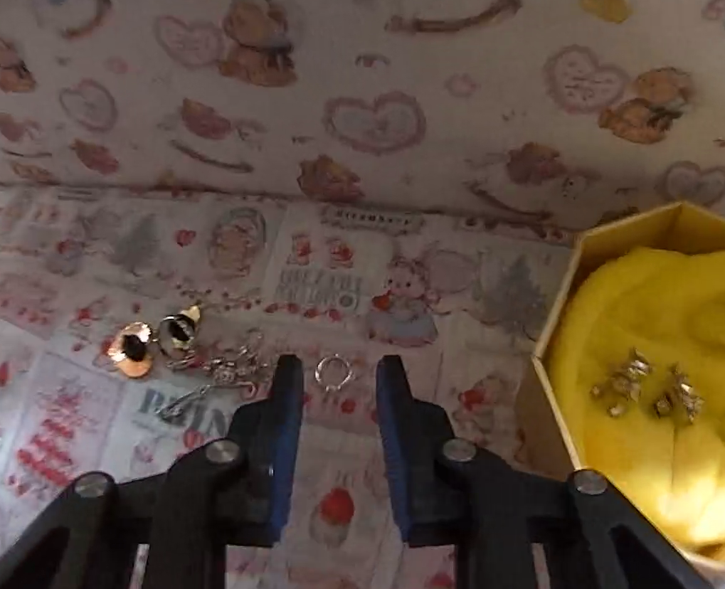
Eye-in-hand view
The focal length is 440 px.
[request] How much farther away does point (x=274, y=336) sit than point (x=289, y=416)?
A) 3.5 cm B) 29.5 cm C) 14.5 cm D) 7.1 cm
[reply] D
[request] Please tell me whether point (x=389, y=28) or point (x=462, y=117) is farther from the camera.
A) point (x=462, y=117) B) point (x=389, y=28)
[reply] A
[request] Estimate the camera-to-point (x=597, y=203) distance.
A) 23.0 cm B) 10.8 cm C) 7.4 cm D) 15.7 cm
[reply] D
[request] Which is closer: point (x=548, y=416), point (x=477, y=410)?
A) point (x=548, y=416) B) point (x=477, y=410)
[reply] A
